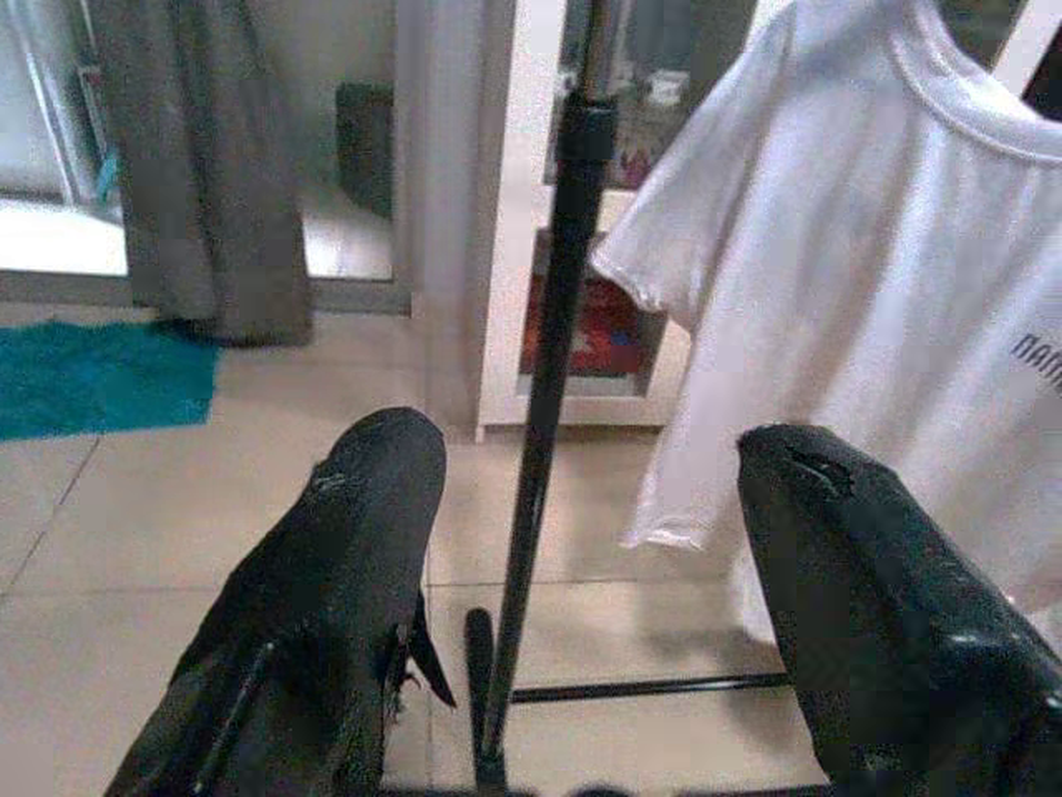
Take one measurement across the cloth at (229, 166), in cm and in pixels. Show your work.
Actual span ~ 24.5 cm
Edges: (119, 183), (290, 158)
Span in pixels = sqrt((290 - 119)**2 + (183 - 158)**2) = 173 px
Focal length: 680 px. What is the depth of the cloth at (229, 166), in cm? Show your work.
Distance = focal length * actual span / span in pixels = 680 * 24.5 / 173 = 96.3 cm
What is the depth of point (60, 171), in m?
1.155
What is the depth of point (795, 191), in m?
0.453
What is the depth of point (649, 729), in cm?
80.5
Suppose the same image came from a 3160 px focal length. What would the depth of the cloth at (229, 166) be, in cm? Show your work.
Distance = focal length * actual span / span in pixels = 3160 * 24.5 / 173 = 447.5 cm
